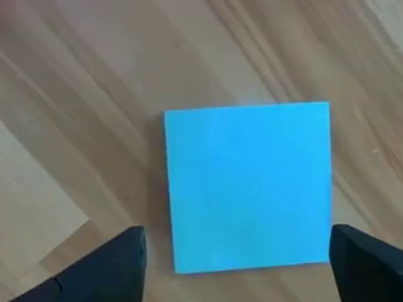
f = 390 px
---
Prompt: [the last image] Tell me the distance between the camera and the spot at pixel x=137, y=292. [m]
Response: About 0.092 meters.

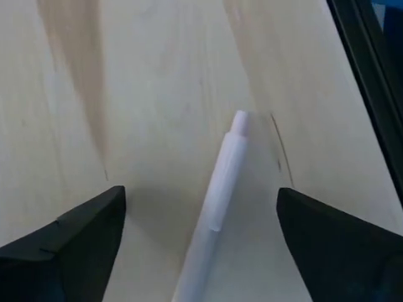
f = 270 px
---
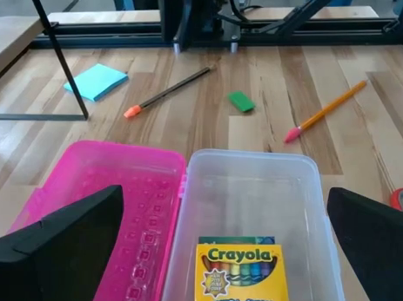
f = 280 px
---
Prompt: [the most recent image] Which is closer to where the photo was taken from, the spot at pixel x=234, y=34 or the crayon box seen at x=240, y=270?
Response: The crayon box seen at x=240, y=270.

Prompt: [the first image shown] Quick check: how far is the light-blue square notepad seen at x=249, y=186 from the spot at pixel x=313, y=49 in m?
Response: About 0.072 meters.

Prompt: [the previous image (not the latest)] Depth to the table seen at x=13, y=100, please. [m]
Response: About 0.116 meters.

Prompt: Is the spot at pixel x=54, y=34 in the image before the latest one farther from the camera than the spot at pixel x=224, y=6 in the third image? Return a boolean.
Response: False

